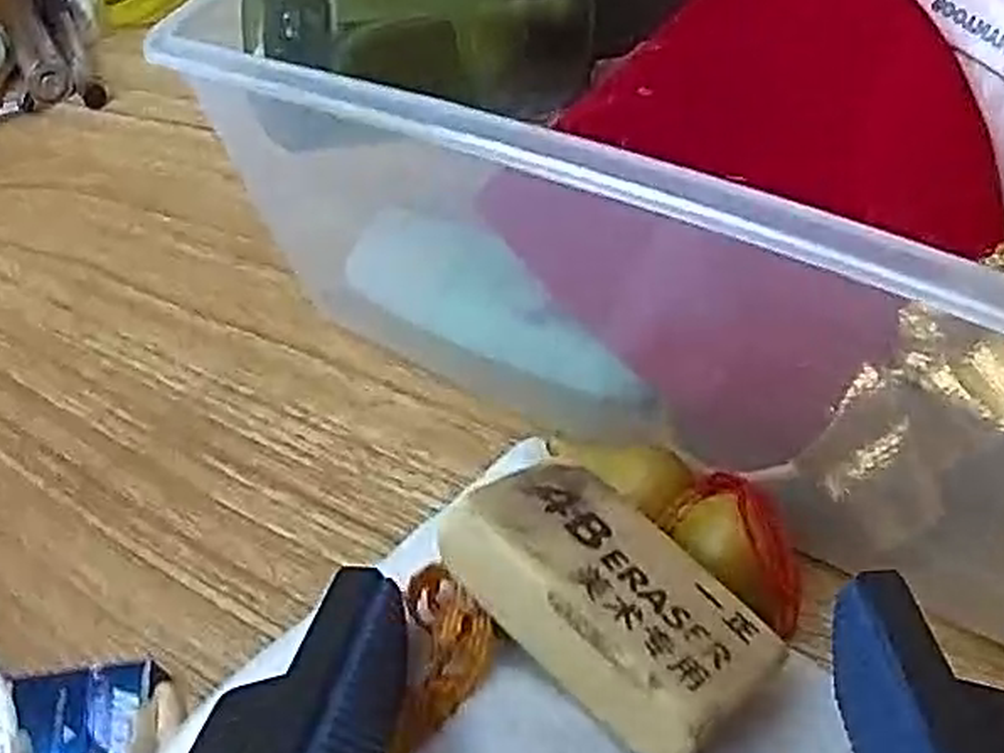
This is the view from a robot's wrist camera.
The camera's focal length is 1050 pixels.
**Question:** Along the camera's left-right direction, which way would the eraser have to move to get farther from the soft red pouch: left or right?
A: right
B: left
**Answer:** B

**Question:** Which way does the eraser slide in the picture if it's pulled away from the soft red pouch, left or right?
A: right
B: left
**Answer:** B

